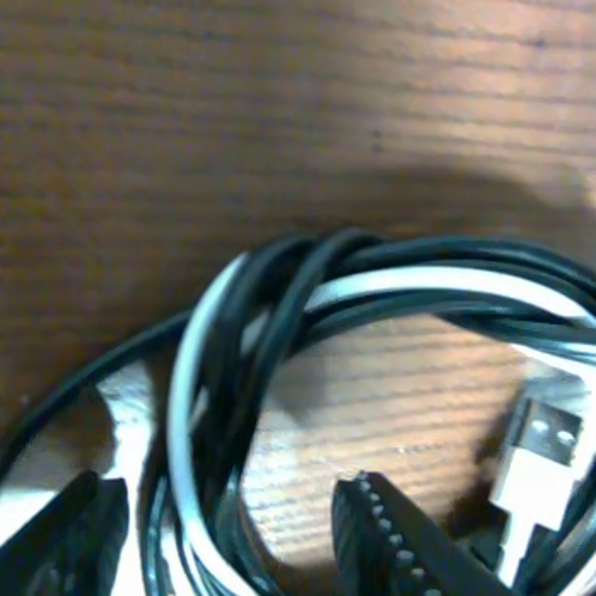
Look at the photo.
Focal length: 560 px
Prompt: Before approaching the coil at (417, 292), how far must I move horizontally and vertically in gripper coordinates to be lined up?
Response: In the tool frame, pointing the fingers straight at the coil at (417, 292) calls for a shift of 3.3 centimeters to the right and 3.3 centimeters up.

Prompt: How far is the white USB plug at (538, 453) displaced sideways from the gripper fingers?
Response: For the white USB plug at (538, 453): 6.8 centimeters to the right.

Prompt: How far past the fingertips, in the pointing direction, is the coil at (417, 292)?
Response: Looks like 1.6 centimeters.

